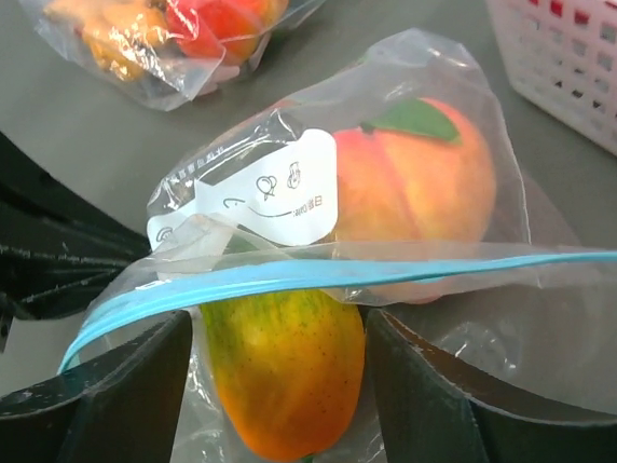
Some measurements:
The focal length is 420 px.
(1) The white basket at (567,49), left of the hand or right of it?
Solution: right
